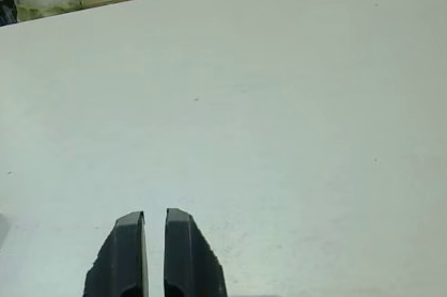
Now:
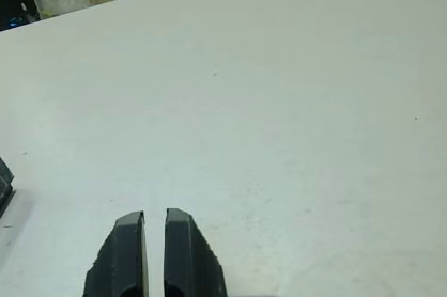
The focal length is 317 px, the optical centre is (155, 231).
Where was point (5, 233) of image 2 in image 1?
out of view
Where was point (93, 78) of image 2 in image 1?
[76, 93]
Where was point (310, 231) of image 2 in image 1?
[280, 267]
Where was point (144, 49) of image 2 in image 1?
[127, 66]
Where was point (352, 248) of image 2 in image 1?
[316, 285]
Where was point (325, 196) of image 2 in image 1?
[294, 233]
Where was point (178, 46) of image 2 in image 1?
[160, 66]
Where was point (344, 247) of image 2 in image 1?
[309, 284]
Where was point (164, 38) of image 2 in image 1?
[146, 56]
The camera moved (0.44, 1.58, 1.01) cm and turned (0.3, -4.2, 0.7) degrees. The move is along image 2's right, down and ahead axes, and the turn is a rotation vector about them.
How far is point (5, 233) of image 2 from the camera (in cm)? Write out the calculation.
Match in image 1: out of view, so can't triangulate
Depth by eye ~ 17.0 cm
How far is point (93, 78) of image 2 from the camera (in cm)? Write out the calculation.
Match in image 1: (76, 93)
Lens distortion: small
Without the rotation = (76, 93) rotated by (-0.3, 4.2, -0.7) degrees = (99, 98)
Parallax in y = 98 - 78 = 20 px
Pixels from centre = 98 - 231 = -133 px
Depth = (focal length * move down - pixels from centre * move ahead) / parallax = (317 * 1.58 - (-133) * 1.01) / 20 = (500.86 - (-134.33)) / 20 = 635.19 / 20 = 31.8 cm
